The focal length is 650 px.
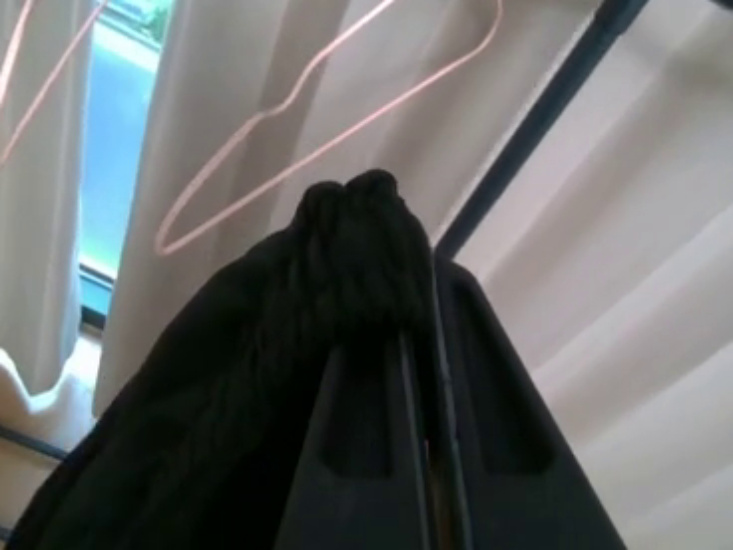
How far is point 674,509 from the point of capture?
1.054m

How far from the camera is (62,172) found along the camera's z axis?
0.844 meters

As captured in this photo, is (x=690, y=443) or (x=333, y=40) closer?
(x=333, y=40)

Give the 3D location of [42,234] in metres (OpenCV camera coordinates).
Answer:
(-0.476, -0.060, 0.946)

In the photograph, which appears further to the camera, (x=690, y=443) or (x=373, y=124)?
(x=690, y=443)

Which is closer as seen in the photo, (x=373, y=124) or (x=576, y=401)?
(x=373, y=124)

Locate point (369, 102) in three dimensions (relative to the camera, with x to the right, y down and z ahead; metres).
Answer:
(0.003, -0.180, 0.686)

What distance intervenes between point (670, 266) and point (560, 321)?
0.153 m

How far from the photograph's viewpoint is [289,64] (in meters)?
0.691

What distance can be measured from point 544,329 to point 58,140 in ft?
2.168

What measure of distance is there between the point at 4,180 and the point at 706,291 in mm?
948

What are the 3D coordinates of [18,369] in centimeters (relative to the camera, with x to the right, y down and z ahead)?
(-67.8, 18.5, 124.3)

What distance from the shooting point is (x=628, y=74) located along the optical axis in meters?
0.642

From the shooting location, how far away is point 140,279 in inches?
37.12

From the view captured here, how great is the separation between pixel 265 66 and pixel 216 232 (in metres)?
0.261

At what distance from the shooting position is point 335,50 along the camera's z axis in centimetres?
63.5

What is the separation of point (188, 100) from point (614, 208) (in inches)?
19.28

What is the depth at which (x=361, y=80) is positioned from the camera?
0.664m

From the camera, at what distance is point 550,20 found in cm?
58.3

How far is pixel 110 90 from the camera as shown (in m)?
0.804
